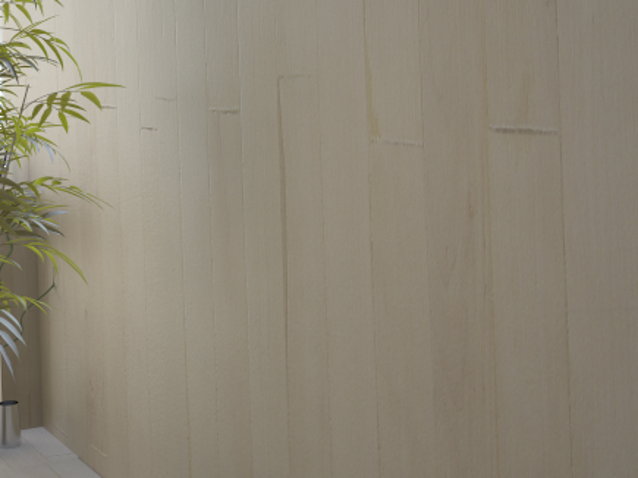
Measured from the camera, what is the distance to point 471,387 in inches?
86.0

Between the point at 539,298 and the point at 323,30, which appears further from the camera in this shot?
the point at 323,30

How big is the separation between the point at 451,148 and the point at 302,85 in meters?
0.53

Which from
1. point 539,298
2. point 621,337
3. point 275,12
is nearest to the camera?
point 621,337

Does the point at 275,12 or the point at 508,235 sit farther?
the point at 275,12

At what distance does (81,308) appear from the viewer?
13.1ft

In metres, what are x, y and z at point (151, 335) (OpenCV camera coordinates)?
(-0.44, 0.25, 3.47)

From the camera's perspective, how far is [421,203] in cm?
226

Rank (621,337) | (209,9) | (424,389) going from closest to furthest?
(621,337) → (424,389) → (209,9)

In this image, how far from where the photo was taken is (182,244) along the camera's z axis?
323cm

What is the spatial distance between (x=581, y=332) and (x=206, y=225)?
1343mm

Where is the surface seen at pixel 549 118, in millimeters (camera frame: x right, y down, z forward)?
(340, -179, 1929)

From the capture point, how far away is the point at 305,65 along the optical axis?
2579 mm

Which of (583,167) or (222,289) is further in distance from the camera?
(222,289)

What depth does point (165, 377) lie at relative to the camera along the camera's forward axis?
3406 millimetres

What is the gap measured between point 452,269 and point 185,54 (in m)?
1.17

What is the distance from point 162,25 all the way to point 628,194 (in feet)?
5.62

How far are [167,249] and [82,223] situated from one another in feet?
2.24

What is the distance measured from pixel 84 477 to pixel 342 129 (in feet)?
6.07

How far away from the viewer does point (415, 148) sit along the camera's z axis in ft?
7.40

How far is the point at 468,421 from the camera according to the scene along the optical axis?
220cm

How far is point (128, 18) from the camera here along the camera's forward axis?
11.3 feet

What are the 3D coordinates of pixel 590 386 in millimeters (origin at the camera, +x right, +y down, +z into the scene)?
(386, 206, 1920)
